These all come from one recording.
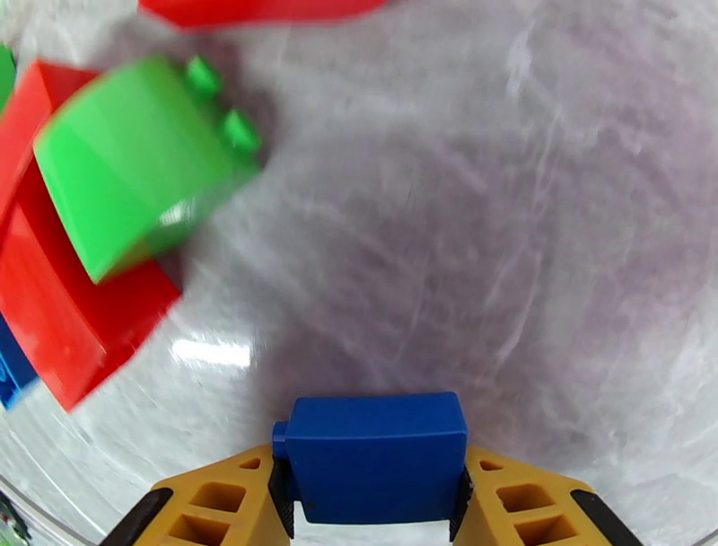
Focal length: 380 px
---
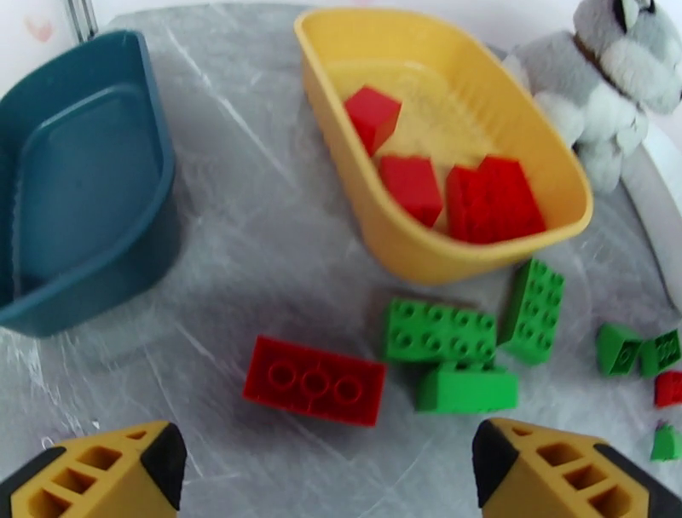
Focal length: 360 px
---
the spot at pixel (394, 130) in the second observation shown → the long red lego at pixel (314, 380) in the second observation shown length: 18.6 cm
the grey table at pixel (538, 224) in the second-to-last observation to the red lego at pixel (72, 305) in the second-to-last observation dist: 9.6 cm
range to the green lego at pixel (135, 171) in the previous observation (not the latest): 5.1 cm
